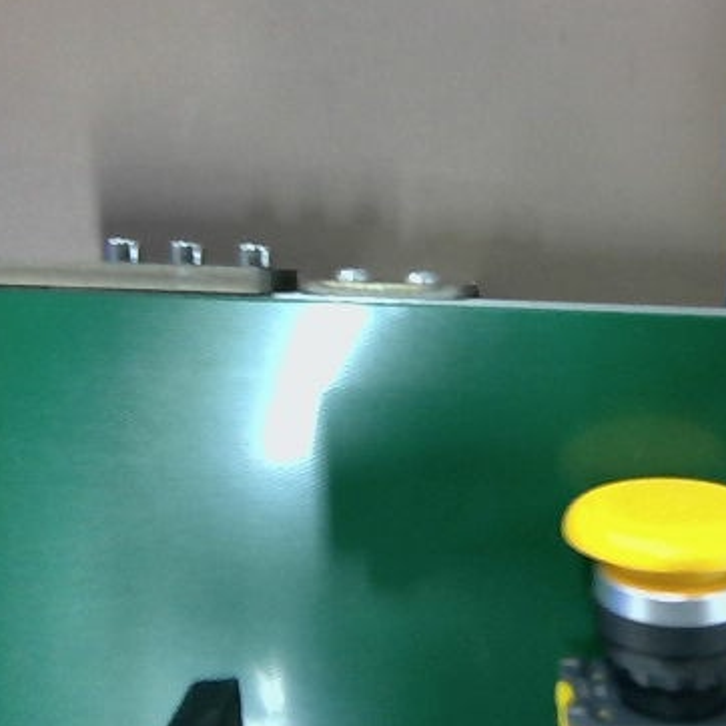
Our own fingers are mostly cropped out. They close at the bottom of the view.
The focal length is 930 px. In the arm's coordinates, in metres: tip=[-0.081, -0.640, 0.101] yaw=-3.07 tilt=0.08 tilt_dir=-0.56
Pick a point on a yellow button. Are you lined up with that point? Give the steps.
Yellow button: pixel (686, 532)
Going straight down, the gripper lands at: (533, 619)
Gap right in the image ~ 0.029 m
Gap up in the image ~ 0.024 m
Image right, in the arm's axes = (cos(yaw), sin(yaw)) = (cos(-3.07), sin(-3.07)) = (-0.997, -0.072)
Image up, in the arm's axes = (-sin(yaw), cos(yaw)) = (0.072, -0.997)
Move = gap right * image right + gap up * image up = 0.029 * (-0.997, -0.072) + 0.024 * (0.072, -0.997) = (-0.027, -0.026) m
Goal = tip + move = (-0.081, -0.640) + (-0.027, -0.026) = (-0.108, -0.666) m
Distance to move = sqrt((-0.027)**2 + (-0.026)**2) = 0.037 m
Lined up (within 0.02 m)? 0.037 >= 0.02, so no
